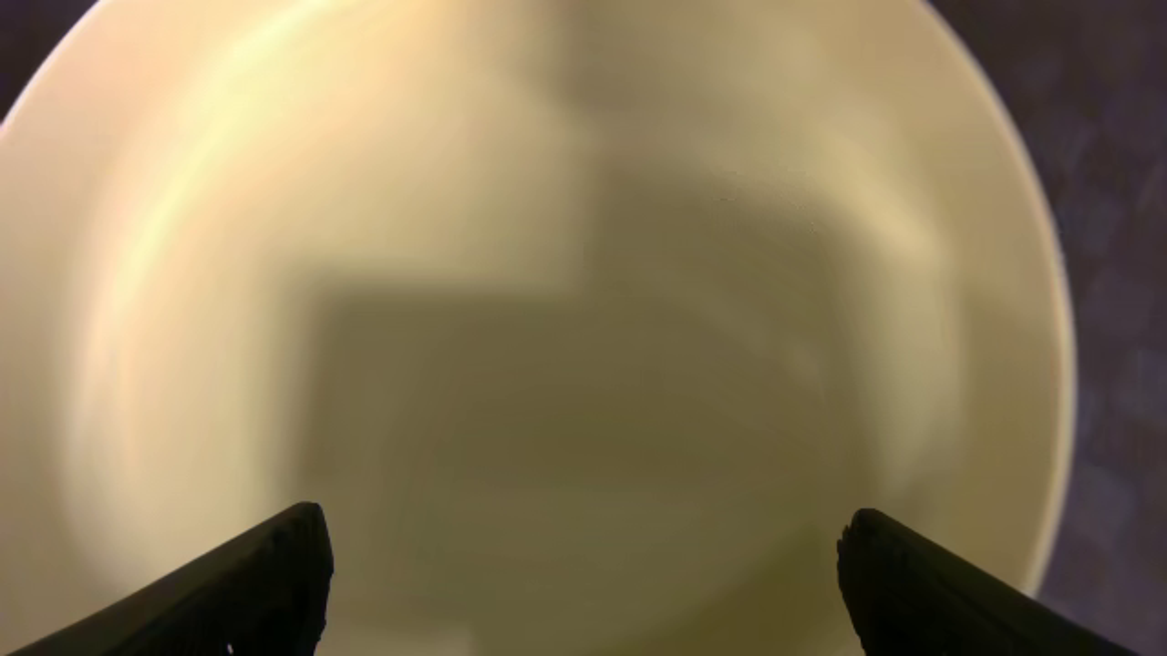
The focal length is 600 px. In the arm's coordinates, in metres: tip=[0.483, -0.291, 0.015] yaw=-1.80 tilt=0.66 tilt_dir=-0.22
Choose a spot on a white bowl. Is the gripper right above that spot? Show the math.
White bowl: at (566, 281)
Going straight down, the gripper lands at: (583, 525)
Offset right in the image: about -0.004 m
Offset up in the image: about 0.046 m
Image right, in the arm's axes = (cos(yaw), sin(yaw)) = (cos(-1.80), sin(-1.80)) = (-0.227, -0.974)
Image up, in the arm's axes = (-sin(yaw), cos(yaw)) = (0.974, -0.227)
Move = offset right * image right + offset up * image up = -0.004 * (-0.227, -0.974) + 0.046 * (0.974, -0.227) = (0.046, -0.007) m
New position = tip + move = (0.483, -0.291) + (0.046, -0.007) = (0.529, -0.298) m
Distance to move = sqrt(0.046^2 + (-0.007)^2) = 0.047 m
Lined up (within 0.02 m)? 0.047 >= 0.02, so no
